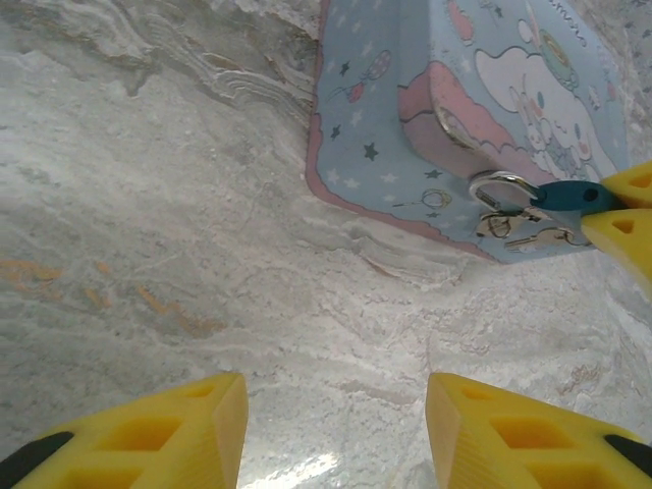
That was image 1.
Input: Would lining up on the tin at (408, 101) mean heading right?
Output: Yes
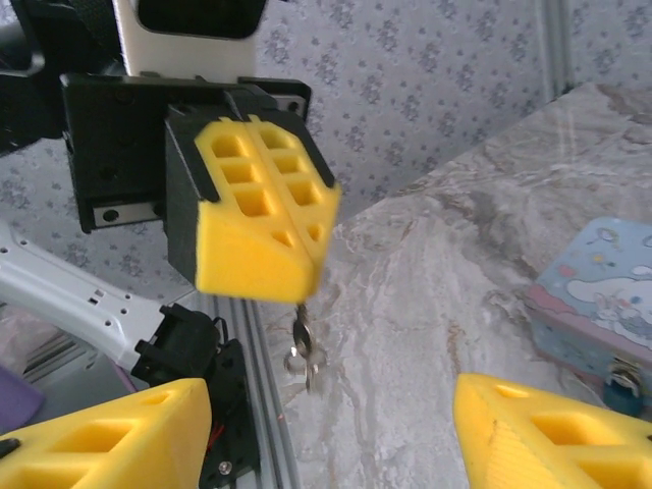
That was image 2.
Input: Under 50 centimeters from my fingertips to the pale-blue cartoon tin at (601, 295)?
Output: Yes
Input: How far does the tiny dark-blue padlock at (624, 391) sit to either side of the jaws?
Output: Right: 22.7 centimeters
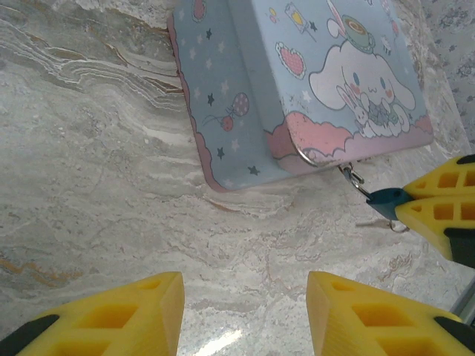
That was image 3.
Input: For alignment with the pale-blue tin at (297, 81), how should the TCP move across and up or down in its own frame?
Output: Right: 2.4 centimeters, up: 5.3 centimeters
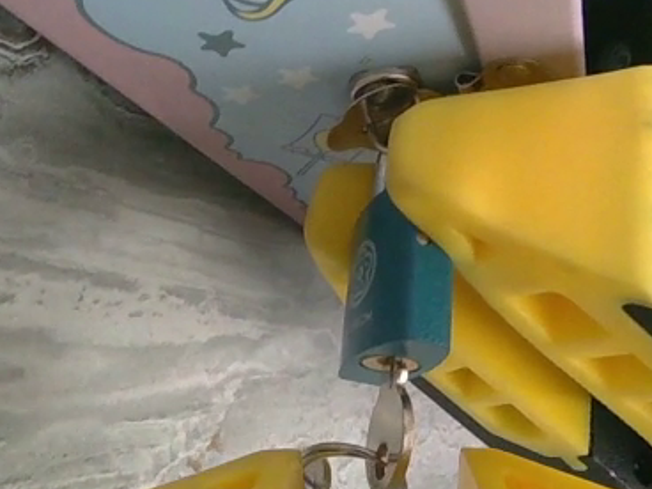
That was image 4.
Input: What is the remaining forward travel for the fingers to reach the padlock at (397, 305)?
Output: 1.1 centimeters
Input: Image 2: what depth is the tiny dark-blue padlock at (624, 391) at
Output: 30.4 centimeters
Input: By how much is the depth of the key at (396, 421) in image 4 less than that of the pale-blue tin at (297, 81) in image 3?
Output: 3.8 centimeters
